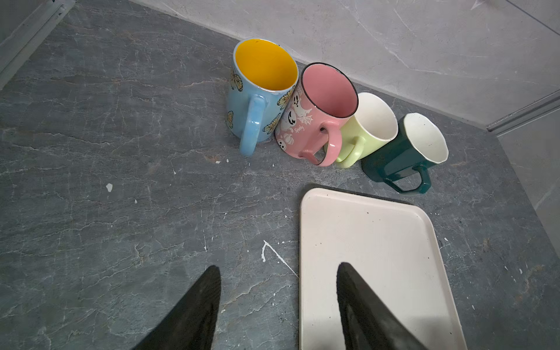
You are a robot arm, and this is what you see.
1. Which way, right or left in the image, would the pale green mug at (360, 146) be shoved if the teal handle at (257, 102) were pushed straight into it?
Right
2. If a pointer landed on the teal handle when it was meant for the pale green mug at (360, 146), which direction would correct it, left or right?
Right
